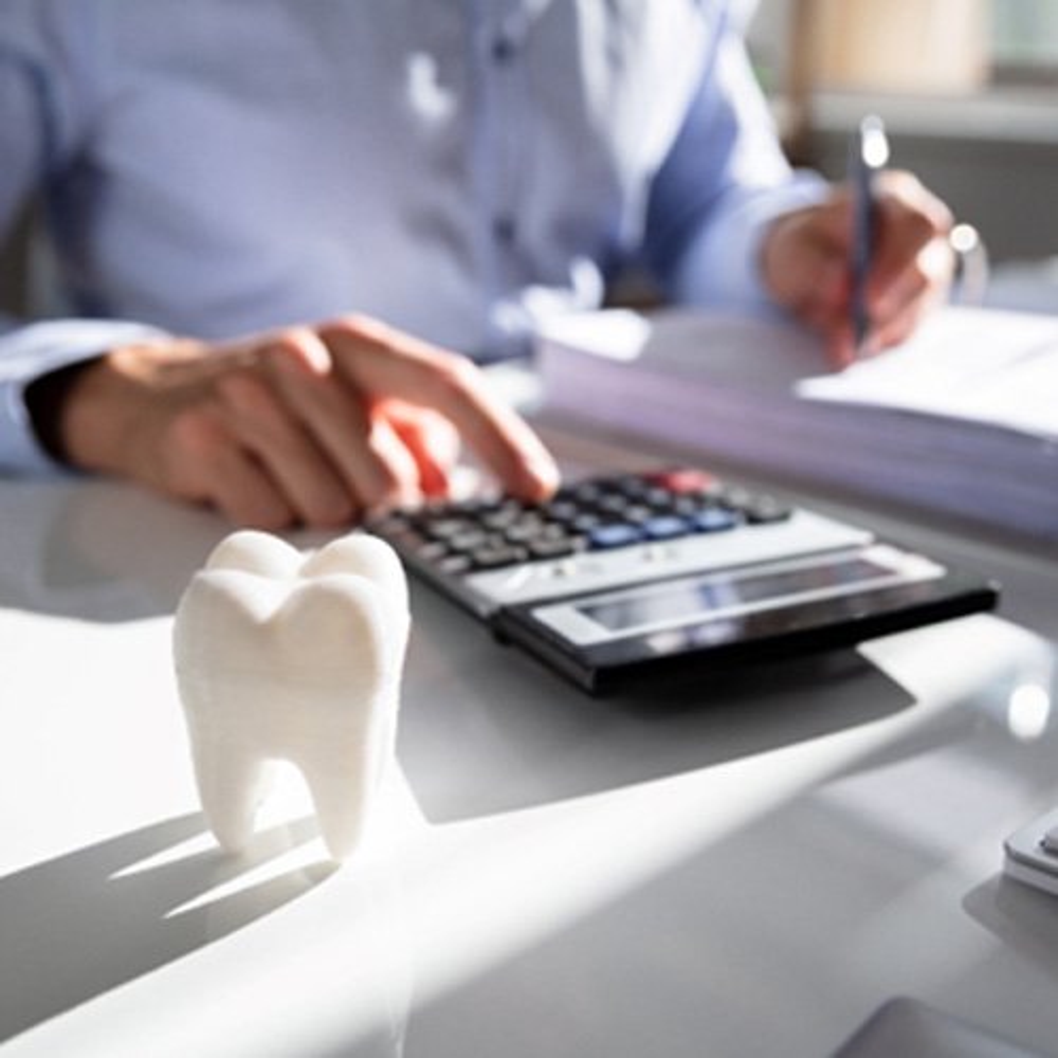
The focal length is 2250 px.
(1) In three-dimensional space, how far apart are the calculator at (669, 576) and the white tooth model at (293, 676)? Answer in a sentence.
Solution: The distance of the calculator at (669, 576) from the white tooth model at (293, 676) is about 0.215 m.
(2) What's the end-to-end length of the calculator? Answer in a sentence.
Solution: The physical length of the calculator comes to roughly 0.219 m.
(3) How wide is the white tooth model, for grasping purposes? Tell me briefly.
Solution: The white tooth model is roughly 0.059 m across.
(4) Edge to edge, how wide is the black pen? Answer in a sentence.
Solution: The real width of the black pen is roughly 0.010 m.
